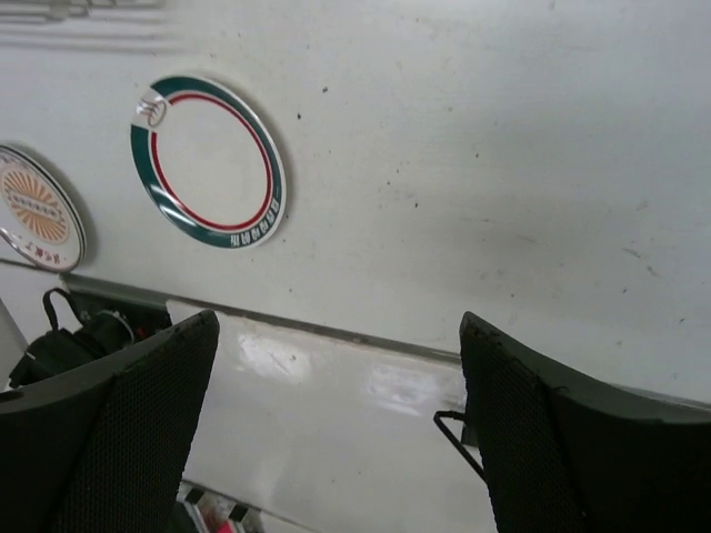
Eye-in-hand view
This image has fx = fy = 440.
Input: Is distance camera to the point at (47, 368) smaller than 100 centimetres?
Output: yes
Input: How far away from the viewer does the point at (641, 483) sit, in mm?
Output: 57 millimetres
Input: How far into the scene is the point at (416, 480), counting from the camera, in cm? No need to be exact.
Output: 60 centimetres
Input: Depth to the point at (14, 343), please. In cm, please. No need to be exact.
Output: 83 centimetres
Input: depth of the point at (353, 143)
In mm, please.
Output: 378 millimetres
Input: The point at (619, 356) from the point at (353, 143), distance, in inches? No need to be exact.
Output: 12 inches
